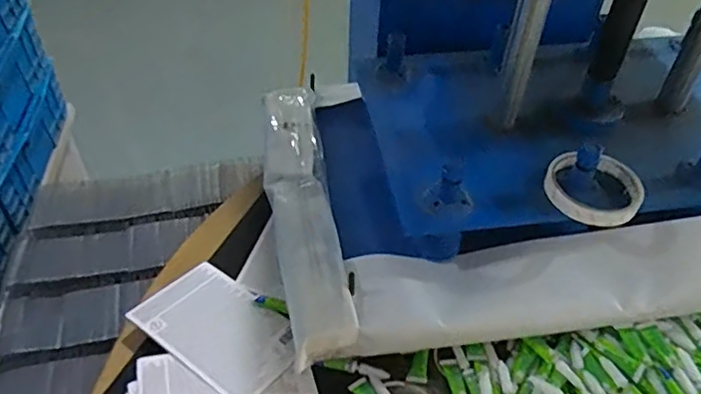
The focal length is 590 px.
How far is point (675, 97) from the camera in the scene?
0.660 m

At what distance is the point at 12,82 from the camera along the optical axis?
3.102ft

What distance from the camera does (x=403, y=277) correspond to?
0.589m

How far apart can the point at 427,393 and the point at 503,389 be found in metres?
0.074

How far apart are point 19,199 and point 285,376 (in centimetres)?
60.2

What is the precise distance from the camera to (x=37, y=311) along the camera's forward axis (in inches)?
31.37

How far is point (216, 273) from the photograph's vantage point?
26.94 inches

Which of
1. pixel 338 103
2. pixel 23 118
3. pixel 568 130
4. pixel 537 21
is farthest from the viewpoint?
pixel 23 118

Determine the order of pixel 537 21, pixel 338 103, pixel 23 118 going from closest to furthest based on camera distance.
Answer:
pixel 537 21, pixel 338 103, pixel 23 118

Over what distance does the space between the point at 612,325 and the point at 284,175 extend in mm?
386

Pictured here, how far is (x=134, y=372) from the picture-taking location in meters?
0.586

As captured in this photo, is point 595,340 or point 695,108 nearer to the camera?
point 595,340

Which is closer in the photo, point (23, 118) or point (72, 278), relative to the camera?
point (72, 278)

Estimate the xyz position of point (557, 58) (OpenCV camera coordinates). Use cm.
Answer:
(26.4, -17.7, 75.6)

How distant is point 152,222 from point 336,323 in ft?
1.499

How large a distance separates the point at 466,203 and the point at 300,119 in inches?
10.72

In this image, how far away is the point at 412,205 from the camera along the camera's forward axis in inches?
22.77

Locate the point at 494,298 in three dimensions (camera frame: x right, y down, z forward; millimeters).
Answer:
(139, 99, 582)

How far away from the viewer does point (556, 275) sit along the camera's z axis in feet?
1.929

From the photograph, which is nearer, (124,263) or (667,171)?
(667,171)

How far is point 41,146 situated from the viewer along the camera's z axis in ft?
3.373

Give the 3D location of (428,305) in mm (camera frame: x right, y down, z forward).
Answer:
(75, 105, 575)

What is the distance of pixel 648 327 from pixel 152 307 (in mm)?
516
